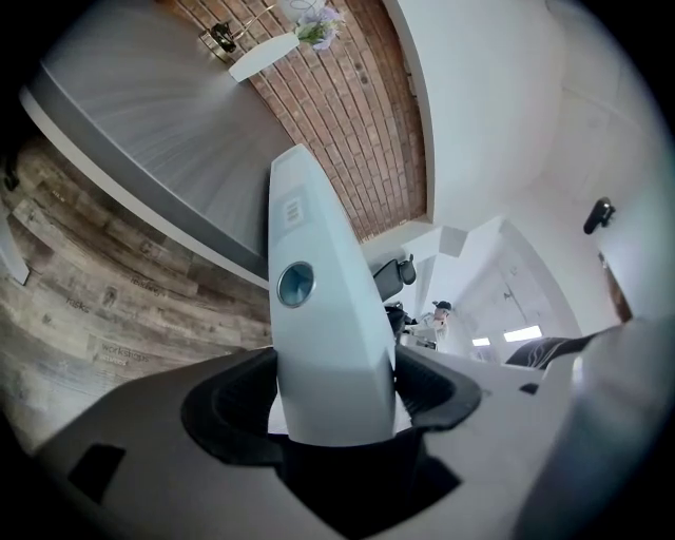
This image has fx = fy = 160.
Can you measure point x=334, y=134 to the spot @ x=315, y=315?
Roughly 36.0 inches.
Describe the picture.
A fisheye view shows a black gripper around a pale, box-like object, with a grey surface, a brick wall, flowers and a room in the background.
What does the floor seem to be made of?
The floor seems to be made of wood or wood-look planks.
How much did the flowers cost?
Can't tell from the photo.
whats closer to the camera point x=467, y=192 or point x=484, y=302
Point x=467, y=192.
I want to know how far point x=334, y=134 is from the camera.
Roughly 26.2 inches.
How far from the camera would you say the spot @ x=315, y=315 is?
Roughly 3.9 inches.
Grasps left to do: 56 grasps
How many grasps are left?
56 grasps
